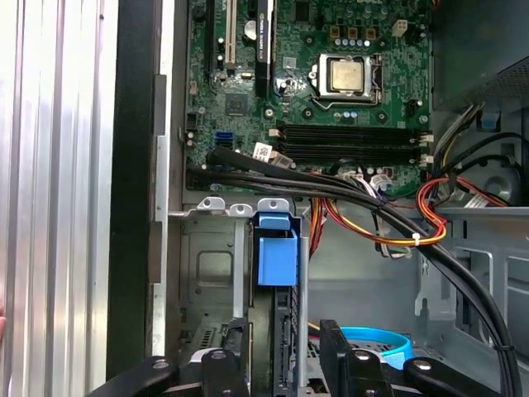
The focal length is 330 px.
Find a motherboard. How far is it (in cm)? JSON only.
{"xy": [302, 84], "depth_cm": 32.7}
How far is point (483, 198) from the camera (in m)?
0.29
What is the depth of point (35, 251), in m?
0.33
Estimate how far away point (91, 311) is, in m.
0.33
